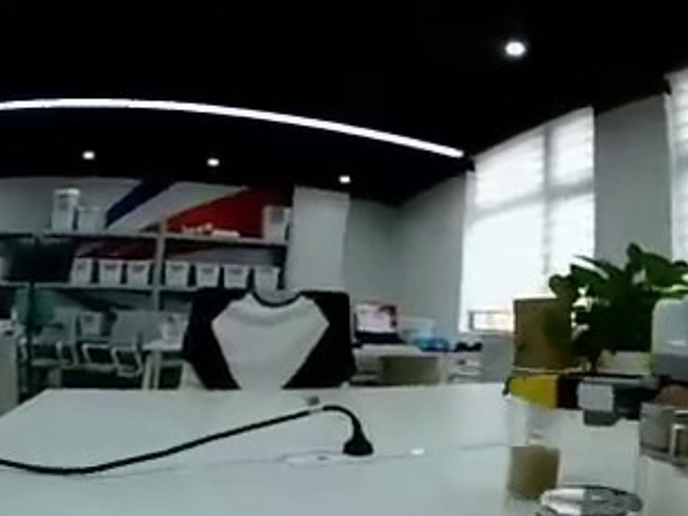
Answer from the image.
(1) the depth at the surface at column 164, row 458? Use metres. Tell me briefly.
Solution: Somewhere near 0.48m.
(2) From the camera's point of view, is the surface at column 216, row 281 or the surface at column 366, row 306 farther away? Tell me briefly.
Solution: The surface at column 216, row 281 is the more distant one.
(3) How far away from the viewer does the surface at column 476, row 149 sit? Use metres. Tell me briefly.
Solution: About 4.37m.
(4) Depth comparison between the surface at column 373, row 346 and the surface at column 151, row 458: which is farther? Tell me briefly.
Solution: The surface at column 373, row 346 lies farther out.
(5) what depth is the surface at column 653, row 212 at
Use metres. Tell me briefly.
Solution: Around 2.39m.
